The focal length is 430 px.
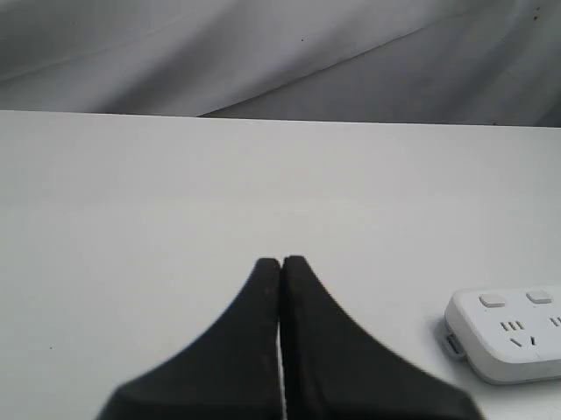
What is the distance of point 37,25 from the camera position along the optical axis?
77.7cm

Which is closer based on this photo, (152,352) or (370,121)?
(152,352)

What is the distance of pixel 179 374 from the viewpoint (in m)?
0.064

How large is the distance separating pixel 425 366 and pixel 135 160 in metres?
0.410

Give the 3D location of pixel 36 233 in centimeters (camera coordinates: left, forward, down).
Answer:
(23.3, 41.8, 4.1)

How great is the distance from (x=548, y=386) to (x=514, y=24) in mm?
860

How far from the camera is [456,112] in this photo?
1.029 metres

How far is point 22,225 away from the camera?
0.427 metres

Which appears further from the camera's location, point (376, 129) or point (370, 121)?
point (370, 121)

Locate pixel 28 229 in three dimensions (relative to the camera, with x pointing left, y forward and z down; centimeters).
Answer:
(24.2, 42.2, 3.8)

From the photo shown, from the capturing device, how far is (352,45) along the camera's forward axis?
35.40 inches

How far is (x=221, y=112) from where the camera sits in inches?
36.47

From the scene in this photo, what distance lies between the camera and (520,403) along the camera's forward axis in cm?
29.8

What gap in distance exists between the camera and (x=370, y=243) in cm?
43.8

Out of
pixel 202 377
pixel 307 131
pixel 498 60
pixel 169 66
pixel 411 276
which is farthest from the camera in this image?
pixel 498 60

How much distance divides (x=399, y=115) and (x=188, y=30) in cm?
50.6

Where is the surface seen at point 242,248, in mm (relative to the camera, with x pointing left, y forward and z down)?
(36, 420, 56)

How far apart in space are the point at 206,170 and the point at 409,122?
63.9cm

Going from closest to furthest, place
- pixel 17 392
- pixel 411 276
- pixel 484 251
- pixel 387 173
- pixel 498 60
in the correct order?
pixel 17 392 < pixel 411 276 < pixel 484 251 < pixel 387 173 < pixel 498 60

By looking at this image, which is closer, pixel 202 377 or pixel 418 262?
pixel 202 377

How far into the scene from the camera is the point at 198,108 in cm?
91.2

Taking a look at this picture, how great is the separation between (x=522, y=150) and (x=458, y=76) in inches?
14.80

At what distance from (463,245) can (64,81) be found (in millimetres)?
765
